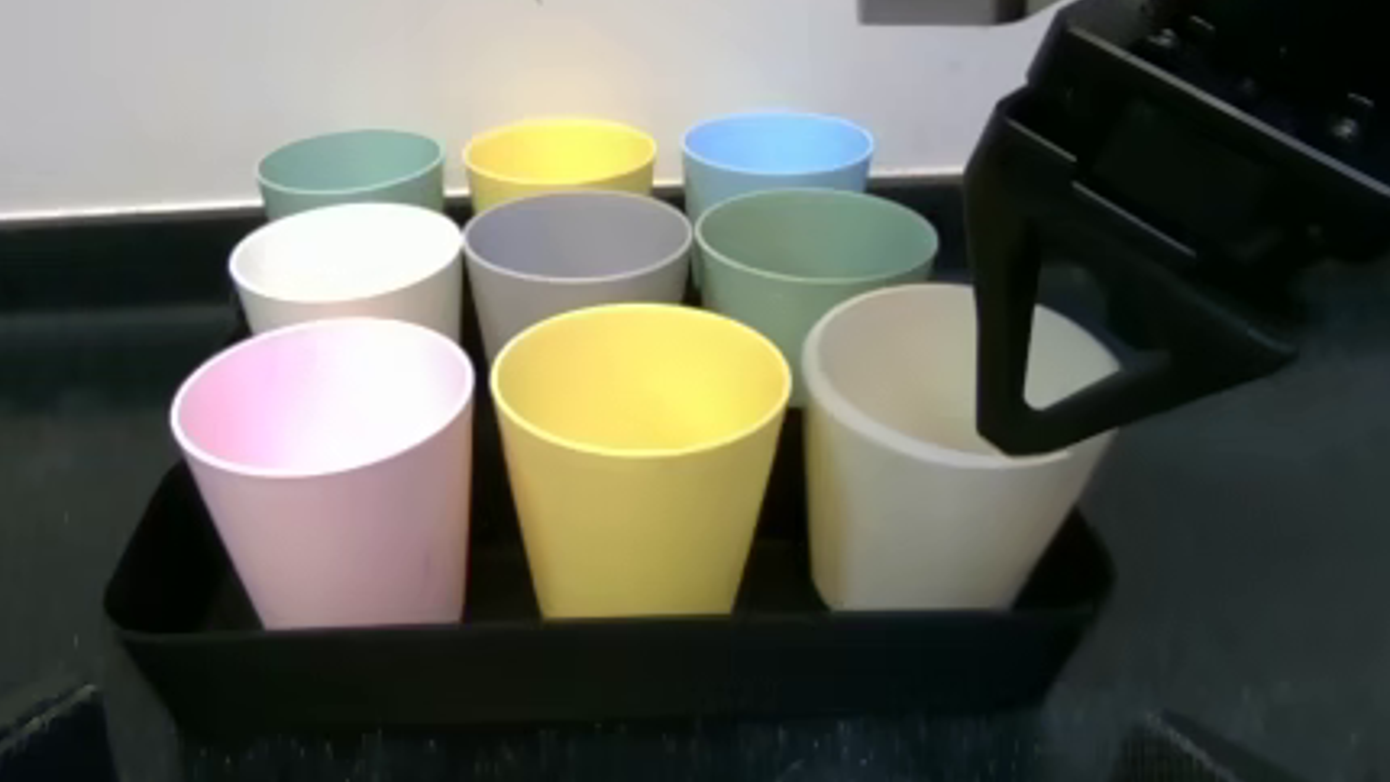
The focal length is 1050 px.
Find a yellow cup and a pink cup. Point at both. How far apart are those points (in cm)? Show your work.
Yellow cup: at (635, 386), depth ≈ 30.1 cm
Pink cup: at (328, 408), depth ≈ 30.6 cm
Gap across the image ≈ 8.9 cm
Depth gap = 30.6 − 30.1 = 0.5 cm
Distance = √(gap across the image² + depth gap²) = √(8.9² + 0.5²) = 8.9 cm
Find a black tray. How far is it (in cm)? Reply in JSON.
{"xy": [780, 660], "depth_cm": 26.6}
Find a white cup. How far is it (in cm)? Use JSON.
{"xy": [341, 260], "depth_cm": 37.0}
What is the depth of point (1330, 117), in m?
0.170
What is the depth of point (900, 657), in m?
0.265
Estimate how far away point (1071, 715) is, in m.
0.278
